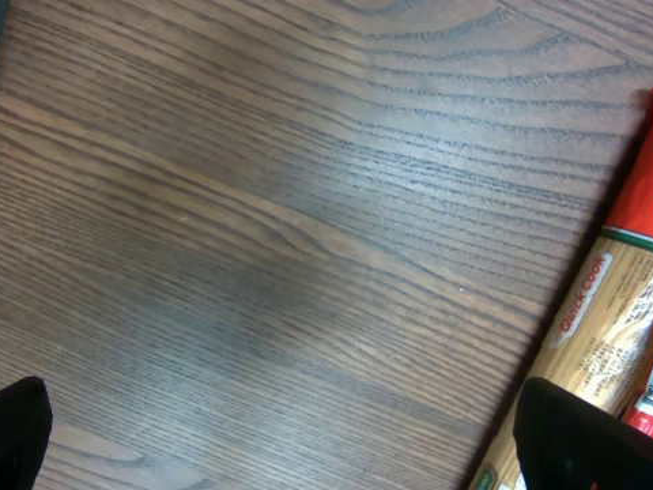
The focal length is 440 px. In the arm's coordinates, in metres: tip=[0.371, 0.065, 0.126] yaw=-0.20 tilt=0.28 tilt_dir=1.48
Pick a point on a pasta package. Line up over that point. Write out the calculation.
Pasta package: pixel (650, 247)
Spot straight below the gripper: (283, 267)
Gap right in the picture ≈ 0.162 m
Gap up in the picture ≈ 0.017 m
Picture right, in the arm's axes = (cos(yaw), sin(yaw)) = (cos(-0.20), sin(-0.20)) = (0.980, -0.199)
Picture up, in the arm's axes = (-sin(yaw), cos(yaw)) = (0.199, 0.980)
Move = gap right × picture right + gap up × picture up = 0.162 × (0.980, -0.199) + 0.017 × (0.199, 0.980) = (0.162, -0.016) m
New position = tip + move = (0.371, 0.065) + (0.162, -0.016) = (0.533, 0.049) m
Distance to move = √(0.162² + (-0.016)²) = 0.163 m
Lined up to begin with (within 0.02 m)? 0.163 ≥ 0.02, so no
